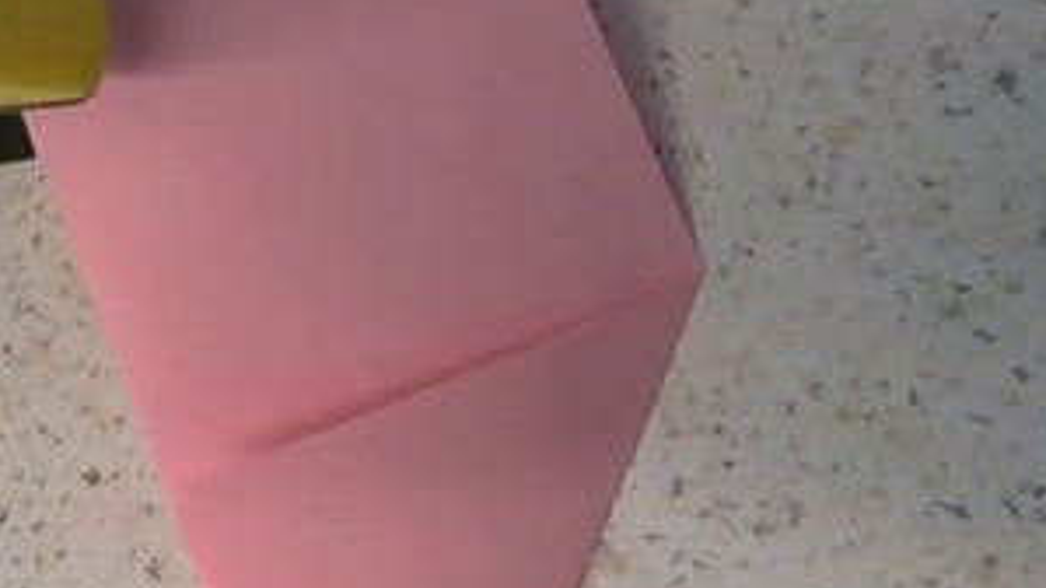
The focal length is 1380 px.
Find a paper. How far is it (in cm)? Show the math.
Position in the image: (386, 246)
Edge pixels: (166, 482), (698, 274)
Size in the image = sqrt((698 - 166)^2 + (482 - 274)^2) = 571 px
Physical size: about 9.7 cm
Distance = focal length * physical size / size in the image = 1380 * 9.7 / 571 = 23.4 cm
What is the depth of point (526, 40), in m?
0.240
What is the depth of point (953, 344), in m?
0.211
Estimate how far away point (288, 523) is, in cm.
23.3
